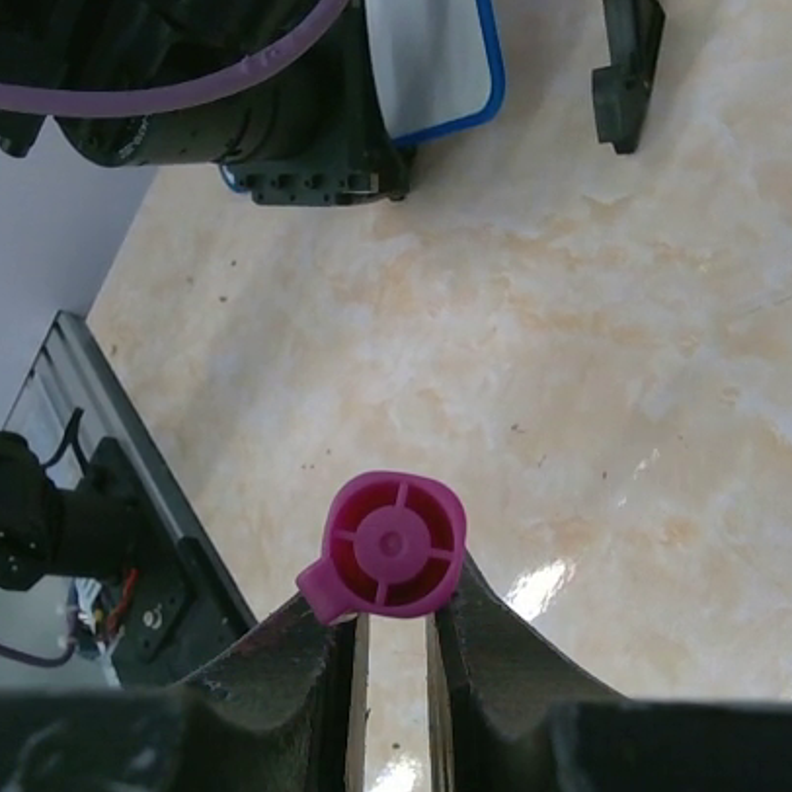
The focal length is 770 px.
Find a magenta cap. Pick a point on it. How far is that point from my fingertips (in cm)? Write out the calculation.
Where the fingertips would meet: at (403, 543), depth ≈ 14.9 cm
Magenta cap: at (391, 560), depth ≈ 9.1 cm
Ahead = object depth - fingertip depth = 9.1 - 14.9 = -5.8 cm
Right of the fingertips ≈ 0.0 cm
Down from the fingertips ≈ -0.6 cm
Straight-line distance = √(ahead² + right² + down²) = √((-5.8)² + 0.0² + (-0.6)²) = 5.8 cm
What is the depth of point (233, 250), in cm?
57.2
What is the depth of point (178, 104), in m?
0.26
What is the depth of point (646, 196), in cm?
34.4
